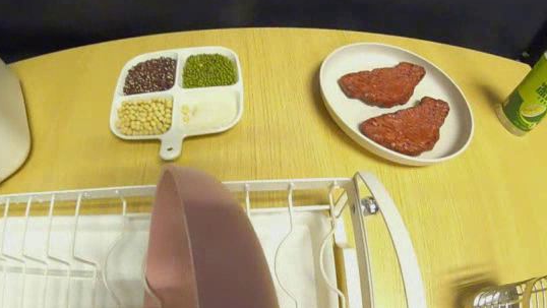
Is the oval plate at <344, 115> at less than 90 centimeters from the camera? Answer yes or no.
Yes.
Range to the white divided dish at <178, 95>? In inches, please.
Somewhere near 14.7 inches.
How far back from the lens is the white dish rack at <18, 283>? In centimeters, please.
Its depth is about 23.8 centimeters.
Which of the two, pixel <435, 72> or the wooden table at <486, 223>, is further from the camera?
Farther: pixel <435, 72>
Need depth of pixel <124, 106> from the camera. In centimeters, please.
It's roughly 36.6 centimeters from the lens.
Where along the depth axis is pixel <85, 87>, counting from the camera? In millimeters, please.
394 millimeters.
